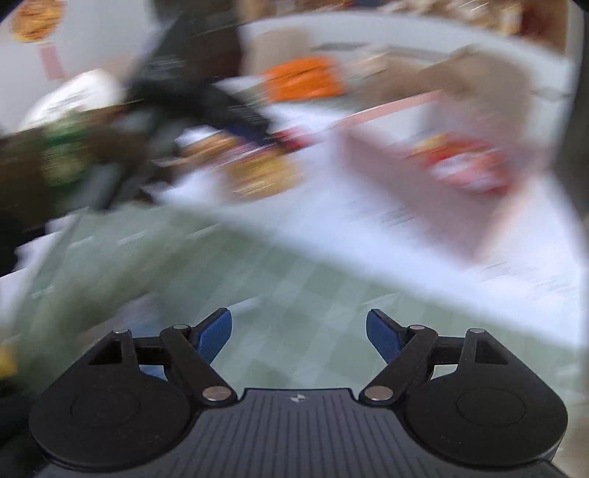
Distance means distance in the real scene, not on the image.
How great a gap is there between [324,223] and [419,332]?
19.4cm

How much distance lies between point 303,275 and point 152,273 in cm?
15.9

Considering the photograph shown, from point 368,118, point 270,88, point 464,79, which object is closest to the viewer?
point 368,118

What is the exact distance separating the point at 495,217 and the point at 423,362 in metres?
0.16

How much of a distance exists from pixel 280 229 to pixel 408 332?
0.20 meters

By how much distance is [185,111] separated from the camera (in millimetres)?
183

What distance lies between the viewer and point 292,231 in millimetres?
272

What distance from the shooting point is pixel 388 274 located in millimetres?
226

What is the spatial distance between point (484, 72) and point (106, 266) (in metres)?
1.06

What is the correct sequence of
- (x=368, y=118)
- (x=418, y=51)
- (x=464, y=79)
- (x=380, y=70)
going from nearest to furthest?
(x=368, y=118) → (x=464, y=79) → (x=380, y=70) → (x=418, y=51)

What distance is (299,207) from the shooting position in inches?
11.50

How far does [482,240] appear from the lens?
185 millimetres

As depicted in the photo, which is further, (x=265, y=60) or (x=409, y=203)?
(x=265, y=60)

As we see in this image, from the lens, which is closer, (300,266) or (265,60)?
(300,266)

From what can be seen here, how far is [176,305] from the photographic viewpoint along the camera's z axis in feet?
0.76

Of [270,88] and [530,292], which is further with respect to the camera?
[270,88]

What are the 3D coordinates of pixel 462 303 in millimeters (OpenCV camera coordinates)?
(138, 46, 196)

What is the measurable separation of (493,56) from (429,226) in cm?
83.8

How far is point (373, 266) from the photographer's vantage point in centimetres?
23.3

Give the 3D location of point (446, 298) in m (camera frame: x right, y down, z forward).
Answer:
(0.124, 0.041, 0.202)

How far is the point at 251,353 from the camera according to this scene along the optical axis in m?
0.20

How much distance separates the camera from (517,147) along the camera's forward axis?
24.9cm

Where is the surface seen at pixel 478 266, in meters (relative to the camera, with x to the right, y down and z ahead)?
(0.168, 0.016, 0.215)
